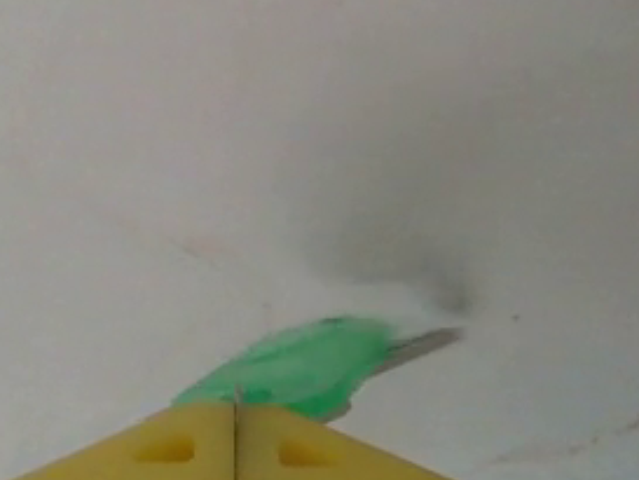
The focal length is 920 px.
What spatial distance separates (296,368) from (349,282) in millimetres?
18

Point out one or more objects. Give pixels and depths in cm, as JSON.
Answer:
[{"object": "key", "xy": [310, 364], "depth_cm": 15.1}]

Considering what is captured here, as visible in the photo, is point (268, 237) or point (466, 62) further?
point (268, 237)

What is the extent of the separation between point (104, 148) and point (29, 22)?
0.102ft

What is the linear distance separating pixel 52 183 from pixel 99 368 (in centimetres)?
3.8

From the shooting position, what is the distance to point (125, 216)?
0.576 feet

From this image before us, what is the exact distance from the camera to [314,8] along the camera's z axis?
0.15 m

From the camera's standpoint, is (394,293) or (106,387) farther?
(106,387)

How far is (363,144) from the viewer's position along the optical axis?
0.15 metres

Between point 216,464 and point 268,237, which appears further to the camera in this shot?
point 268,237

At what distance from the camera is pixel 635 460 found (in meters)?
0.14

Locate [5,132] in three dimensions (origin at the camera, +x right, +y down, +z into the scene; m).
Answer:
(-0.065, -0.022, 0.186)

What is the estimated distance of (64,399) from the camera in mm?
190

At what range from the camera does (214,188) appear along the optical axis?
0.543ft

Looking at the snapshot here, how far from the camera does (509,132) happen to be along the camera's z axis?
0.461 feet

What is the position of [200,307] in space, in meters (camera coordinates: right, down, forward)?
(-0.022, 0.012, 0.171)

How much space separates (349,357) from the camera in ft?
0.51

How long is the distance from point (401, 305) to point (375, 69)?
0.126 ft
